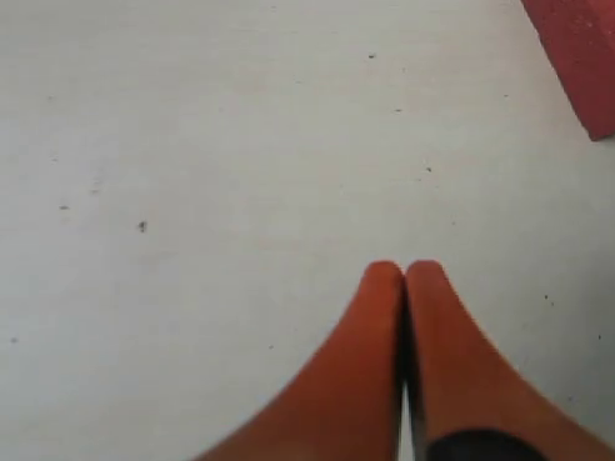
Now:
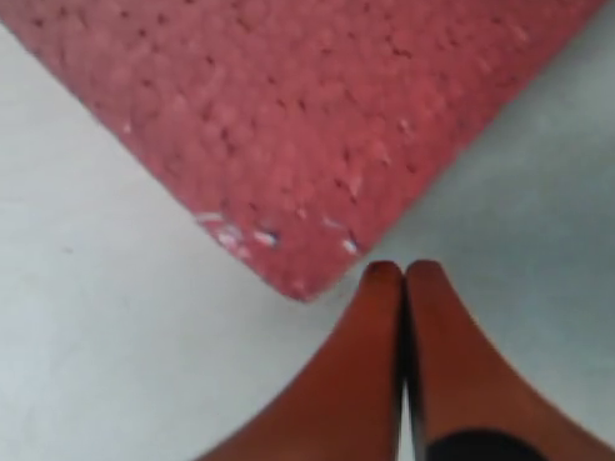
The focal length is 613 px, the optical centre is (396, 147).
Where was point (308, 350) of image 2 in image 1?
[588, 185]
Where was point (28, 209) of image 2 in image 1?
[493, 79]
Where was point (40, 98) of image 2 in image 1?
[509, 37]
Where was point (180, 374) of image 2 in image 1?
[534, 172]
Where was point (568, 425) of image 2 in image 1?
on the gripper
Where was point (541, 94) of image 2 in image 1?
out of view
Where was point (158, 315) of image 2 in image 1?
[531, 143]
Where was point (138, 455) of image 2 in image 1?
[510, 199]
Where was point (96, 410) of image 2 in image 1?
[498, 172]
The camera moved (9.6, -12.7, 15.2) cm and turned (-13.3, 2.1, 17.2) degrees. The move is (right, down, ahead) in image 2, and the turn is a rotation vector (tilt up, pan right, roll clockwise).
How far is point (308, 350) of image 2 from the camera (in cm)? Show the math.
In image 1: (588, 185)
Lens distortion: small
Without the rotation = (588, 185) rotated by (13.3, -2.1, -17.2) degrees = (549, -12)
Parallax in y = -12 - 350 = -362 px
Pixels from centre = -12 - 147 = -159 px
Depth = (focal length * move down - pixels from centre * move ahead) / parallax = (613 * (-12.7) - (-159) * 15.2) / (-362) = (-7785.1 - (-2416.8)) / (-362) = -5368.3 / (-362) = 14.8 cm
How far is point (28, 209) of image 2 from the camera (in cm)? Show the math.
In image 1: (493, 79)
Lens distortion: small
Without the rotation = (493, 79) rotated by (13.3, -2.1, -17.2) degrees = (428, -93)
Parallax in x = 428 - 28 = 400 px
Pixels from centre = 428 - 396 = 32 px
Depth = (focal length * move right - pixels from centre * move ahead) / parallax = (613 * 9.6 - 32 * 15.2) / 400 = (5884.8 - 486.4) / 400 = 5398.4 / 400 = 13.5 cm
